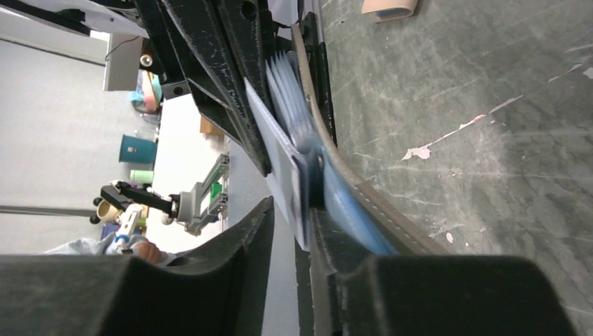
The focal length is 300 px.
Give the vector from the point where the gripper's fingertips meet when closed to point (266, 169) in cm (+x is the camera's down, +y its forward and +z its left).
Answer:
(-1.7, 0.7, 1.3)

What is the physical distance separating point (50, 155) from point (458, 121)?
9.927ft

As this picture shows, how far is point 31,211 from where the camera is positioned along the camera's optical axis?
7.343 feet

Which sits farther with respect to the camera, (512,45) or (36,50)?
(36,50)

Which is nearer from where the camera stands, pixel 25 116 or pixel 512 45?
pixel 512 45

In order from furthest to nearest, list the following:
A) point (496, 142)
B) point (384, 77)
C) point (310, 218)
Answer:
point (384, 77) → point (496, 142) → point (310, 218)

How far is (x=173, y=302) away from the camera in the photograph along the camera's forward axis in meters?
0.04

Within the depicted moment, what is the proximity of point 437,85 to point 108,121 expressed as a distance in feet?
10.00

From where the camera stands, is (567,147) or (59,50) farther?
(59,50)

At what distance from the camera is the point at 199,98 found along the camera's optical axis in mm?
193

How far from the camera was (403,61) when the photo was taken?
325 millimetres

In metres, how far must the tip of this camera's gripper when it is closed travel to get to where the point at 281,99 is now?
0.05

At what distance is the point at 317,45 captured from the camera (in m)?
0.50

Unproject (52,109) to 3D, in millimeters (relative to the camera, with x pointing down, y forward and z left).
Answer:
(-474, 2496, 2079)

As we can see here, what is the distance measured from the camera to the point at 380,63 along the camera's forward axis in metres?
0.36

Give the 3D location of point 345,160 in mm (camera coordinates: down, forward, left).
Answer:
(-8, 391, -56)

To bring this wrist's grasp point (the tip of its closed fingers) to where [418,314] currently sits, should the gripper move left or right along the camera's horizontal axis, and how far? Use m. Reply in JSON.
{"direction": "right", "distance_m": 0.017}

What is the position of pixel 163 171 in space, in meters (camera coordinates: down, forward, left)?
(0.039, 2.589, 1.182)

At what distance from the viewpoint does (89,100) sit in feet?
8.74

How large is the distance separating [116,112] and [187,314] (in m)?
3.24

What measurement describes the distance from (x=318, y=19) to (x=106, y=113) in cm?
282.6

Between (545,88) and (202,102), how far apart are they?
0.23 meters

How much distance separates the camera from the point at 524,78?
0.21 metres

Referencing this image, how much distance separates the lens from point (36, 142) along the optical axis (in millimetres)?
2379

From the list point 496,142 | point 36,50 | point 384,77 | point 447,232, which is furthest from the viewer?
point 36,50

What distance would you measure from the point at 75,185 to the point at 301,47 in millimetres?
2901

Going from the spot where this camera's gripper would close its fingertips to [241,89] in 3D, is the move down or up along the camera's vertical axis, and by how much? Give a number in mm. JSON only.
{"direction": "up", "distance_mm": 57}
